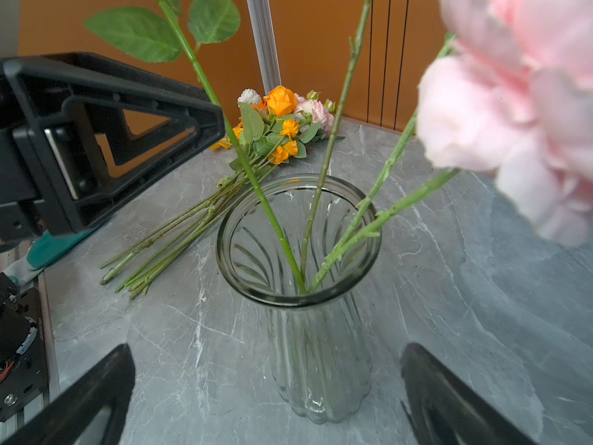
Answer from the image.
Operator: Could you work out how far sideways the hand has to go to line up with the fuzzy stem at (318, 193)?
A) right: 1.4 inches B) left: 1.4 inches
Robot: A) right: 1.4 inches
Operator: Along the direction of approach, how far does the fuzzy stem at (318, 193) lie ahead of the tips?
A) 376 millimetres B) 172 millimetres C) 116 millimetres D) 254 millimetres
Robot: C) 116 millimetres
